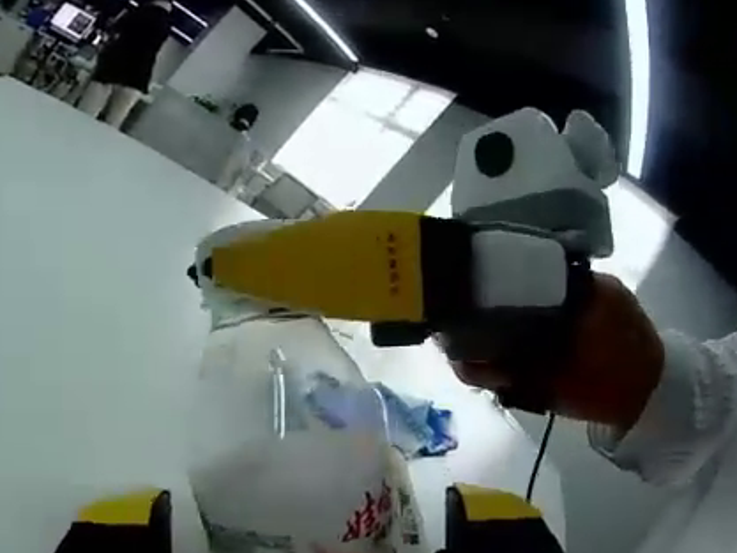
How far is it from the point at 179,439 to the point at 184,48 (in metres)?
6.148

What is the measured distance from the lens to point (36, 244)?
187mm

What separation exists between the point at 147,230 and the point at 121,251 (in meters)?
0.093

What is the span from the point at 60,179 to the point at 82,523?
0.386 m

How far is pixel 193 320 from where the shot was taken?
0.282 m

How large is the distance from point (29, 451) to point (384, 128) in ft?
13.556

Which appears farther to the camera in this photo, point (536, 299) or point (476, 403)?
point (476, 403)

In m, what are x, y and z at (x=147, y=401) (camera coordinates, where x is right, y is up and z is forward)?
(-0.120, -0.066, 0.169)

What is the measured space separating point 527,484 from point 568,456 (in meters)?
1.714

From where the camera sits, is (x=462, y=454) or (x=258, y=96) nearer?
(x=462, y=454)

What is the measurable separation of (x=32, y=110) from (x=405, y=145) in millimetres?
3519

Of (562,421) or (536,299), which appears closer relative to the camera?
(536,299)

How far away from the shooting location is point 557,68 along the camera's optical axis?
2.466m

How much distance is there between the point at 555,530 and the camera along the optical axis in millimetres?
573

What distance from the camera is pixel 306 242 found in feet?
0.263

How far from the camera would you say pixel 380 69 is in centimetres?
414.7

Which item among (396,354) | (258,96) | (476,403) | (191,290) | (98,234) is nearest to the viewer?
(98,234)

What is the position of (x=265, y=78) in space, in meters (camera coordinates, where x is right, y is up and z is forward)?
(-1.516, 3.299, 5.331)

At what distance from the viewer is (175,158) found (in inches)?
54.03

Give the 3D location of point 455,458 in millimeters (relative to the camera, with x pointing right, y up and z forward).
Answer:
(137, -261, 494)

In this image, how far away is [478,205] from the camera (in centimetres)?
17.0

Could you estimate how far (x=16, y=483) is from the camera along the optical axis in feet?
0.236

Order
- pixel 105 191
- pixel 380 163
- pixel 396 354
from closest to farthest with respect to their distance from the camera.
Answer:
pixel 105 191
pixel 396 354
pixel 380 163
